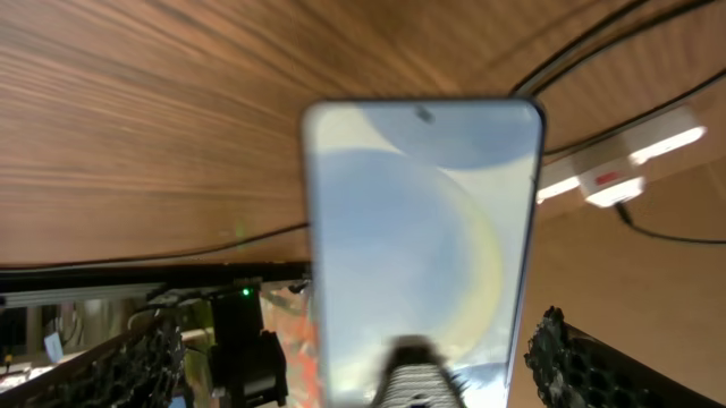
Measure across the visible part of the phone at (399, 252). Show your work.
Actual span ≈ 7.3 cm
Edge pixels: (313, 252), (526, 252)
Apparent span = 526 − 313 = 213 px
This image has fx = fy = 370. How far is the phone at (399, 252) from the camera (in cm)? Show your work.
Depth = focal length × actual span / apparent span = 370 × 7.3 / 213 = 12.7 cm
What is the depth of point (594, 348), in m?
0.075
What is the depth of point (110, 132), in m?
0.177
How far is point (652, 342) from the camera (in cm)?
64.9
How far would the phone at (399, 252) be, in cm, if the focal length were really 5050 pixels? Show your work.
Depth = focal length × actual span / apparent span = 5050 × 7.3 / 213 = 173.1 cm
